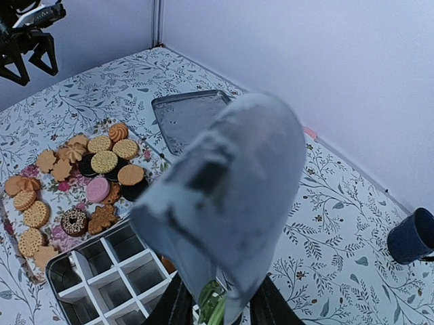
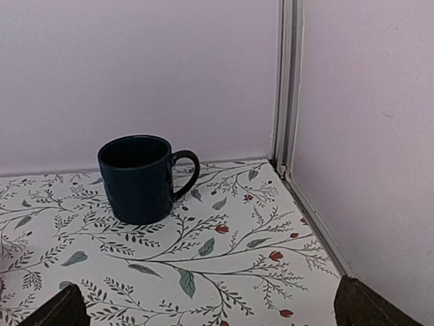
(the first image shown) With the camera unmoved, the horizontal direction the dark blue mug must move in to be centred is left.
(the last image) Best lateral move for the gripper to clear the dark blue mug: right.
